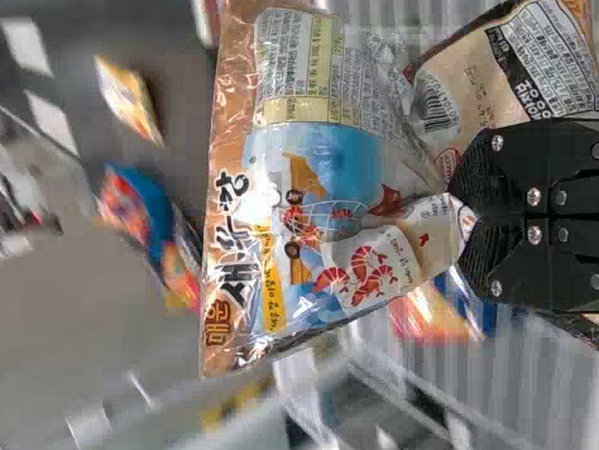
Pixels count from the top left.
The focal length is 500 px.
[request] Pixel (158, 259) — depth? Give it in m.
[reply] 1.5
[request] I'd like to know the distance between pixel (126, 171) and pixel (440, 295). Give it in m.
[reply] 1.2
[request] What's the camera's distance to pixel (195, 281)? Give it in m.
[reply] 1.4
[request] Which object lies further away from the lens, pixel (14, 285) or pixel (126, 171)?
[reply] pixel (14, 285)
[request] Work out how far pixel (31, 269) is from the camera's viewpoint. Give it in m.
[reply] 1.8
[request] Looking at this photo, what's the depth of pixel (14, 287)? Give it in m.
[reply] 1.7
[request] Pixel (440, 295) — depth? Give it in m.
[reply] 0.5
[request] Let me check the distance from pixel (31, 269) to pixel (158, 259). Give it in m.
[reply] 0.7
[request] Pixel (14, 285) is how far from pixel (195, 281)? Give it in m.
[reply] 0.8
